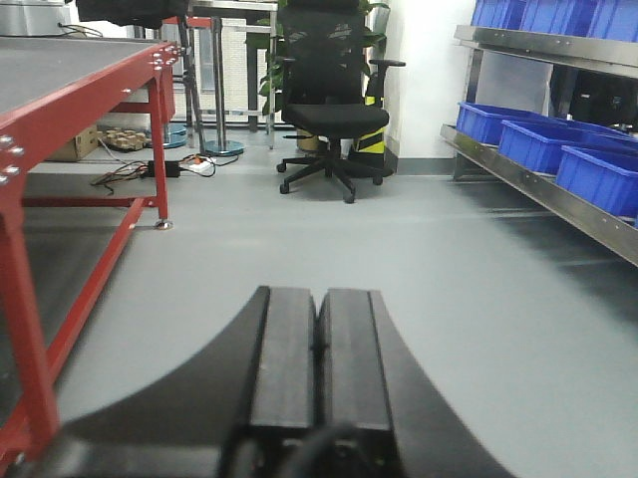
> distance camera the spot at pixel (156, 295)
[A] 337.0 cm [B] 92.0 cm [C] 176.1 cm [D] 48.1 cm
[C] 176.1 cm
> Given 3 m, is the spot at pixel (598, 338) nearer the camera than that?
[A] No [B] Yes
[B] Yes
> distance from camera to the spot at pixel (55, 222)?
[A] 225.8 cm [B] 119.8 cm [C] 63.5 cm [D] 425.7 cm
[A] 225.8 cm
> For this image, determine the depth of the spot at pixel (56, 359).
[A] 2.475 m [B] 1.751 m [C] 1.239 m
[C] 1.239 m
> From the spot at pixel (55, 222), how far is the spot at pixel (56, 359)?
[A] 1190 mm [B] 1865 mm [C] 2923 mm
[A] 1190 mm
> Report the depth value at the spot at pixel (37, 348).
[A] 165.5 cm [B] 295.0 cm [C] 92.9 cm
[C] 92.9 cm
